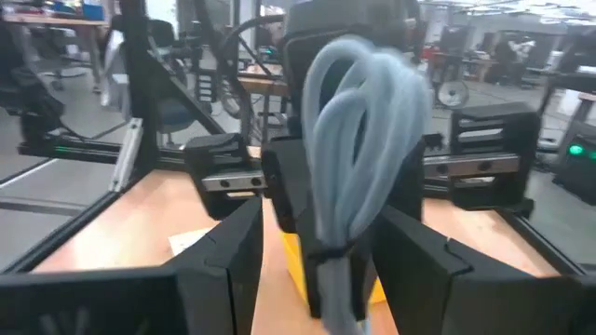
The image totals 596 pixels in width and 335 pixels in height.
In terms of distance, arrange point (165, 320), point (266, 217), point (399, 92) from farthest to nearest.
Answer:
point (266, 217)
point (399, 92)
point (165, 320)

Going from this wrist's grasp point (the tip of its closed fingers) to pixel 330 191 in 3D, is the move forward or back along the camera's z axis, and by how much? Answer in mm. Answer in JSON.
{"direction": "back", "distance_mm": 23}

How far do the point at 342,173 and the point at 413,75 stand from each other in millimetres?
31

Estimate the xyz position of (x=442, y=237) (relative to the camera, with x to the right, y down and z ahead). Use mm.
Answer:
(38, 18, 78)

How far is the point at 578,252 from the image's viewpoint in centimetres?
200.8

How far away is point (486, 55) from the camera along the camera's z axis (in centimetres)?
421.6

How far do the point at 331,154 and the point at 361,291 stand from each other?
0.174 ft

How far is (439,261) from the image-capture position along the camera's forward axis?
67 mm

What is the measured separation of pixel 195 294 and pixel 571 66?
16.529ft

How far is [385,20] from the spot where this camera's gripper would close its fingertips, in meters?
0.098

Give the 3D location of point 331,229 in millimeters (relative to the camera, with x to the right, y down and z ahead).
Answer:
(11, 19, 90)

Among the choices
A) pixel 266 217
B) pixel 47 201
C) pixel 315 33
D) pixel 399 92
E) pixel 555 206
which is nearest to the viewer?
pixel 399 92

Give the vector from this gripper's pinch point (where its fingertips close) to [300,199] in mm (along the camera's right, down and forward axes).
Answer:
(-9, -3, 30)

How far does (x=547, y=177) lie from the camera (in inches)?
126.14

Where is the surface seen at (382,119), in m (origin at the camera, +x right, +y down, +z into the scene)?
(0.021, -0.012, 0.075)

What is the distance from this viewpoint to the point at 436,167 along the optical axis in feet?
0.510

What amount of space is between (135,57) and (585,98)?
13.888ft

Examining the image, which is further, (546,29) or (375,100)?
(546,29)

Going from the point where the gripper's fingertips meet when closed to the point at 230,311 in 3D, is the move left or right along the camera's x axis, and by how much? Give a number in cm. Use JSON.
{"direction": "left", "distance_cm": 2.4}

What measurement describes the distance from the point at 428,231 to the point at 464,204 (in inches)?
4.24

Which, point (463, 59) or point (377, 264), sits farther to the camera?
point (463, 59)

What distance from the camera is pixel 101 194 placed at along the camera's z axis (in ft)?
1.714

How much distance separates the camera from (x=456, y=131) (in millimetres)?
158

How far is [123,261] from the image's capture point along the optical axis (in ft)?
1.268

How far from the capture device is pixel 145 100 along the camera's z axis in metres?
0.583

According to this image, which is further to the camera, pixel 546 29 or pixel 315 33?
pixel 546 29

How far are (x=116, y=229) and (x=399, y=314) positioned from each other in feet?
1.546
